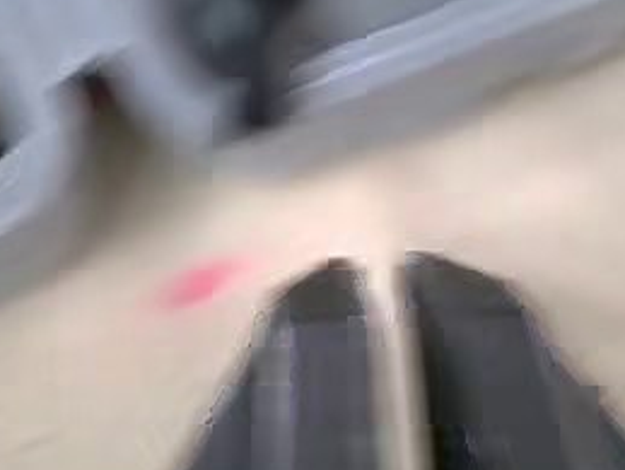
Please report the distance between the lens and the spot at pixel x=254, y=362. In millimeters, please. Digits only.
77
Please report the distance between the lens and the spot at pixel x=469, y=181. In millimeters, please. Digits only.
126
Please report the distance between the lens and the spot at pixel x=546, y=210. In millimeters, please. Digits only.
123
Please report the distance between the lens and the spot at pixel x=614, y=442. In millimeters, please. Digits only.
70
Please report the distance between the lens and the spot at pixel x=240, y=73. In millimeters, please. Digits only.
116
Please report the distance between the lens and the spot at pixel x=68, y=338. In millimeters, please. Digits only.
119
